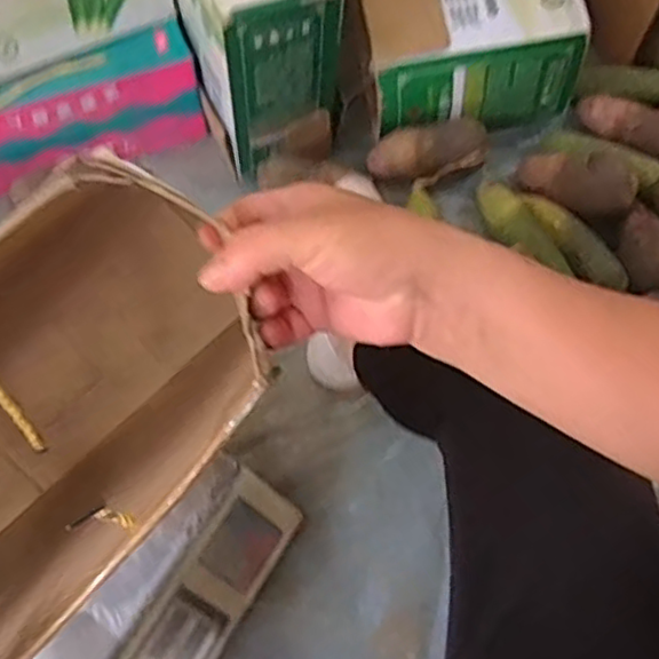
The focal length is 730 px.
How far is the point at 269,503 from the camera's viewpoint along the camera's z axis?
2.525ft

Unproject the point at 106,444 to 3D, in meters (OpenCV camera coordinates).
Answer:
(-0.194, 0.101, 0.621)

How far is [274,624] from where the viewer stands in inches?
29.93

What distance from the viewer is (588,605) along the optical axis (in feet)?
1.633

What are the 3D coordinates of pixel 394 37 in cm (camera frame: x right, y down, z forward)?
(7.9, -36.0, 94.0)

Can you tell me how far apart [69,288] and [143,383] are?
96 millimetres

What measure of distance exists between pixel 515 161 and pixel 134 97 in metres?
0.518

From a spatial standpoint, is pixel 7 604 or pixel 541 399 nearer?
pixel 541 399

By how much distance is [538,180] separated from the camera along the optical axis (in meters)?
0.955

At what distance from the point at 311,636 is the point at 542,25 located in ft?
2.503

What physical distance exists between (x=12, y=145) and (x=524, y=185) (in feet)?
2.141

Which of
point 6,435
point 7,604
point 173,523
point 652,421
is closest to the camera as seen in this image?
point 652,421

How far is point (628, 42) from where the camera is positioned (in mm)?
1057

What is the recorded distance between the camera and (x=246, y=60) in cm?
82.1

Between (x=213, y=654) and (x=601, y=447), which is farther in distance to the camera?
(x=213, y=654)

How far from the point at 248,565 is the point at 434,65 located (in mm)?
631

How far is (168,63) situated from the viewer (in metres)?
0.923

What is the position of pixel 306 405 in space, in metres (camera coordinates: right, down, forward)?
(-0.028, 0.091, 0.853)

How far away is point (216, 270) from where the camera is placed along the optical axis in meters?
0.329

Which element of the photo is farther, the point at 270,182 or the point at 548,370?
the point at 270,182

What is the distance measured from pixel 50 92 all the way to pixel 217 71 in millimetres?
236

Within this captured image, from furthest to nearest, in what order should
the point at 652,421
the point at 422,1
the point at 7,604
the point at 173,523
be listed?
the point at 422,1 > the point at 173,523 > the point at 7,604 > the point at 652,421

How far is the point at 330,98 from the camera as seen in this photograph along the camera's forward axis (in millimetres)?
946
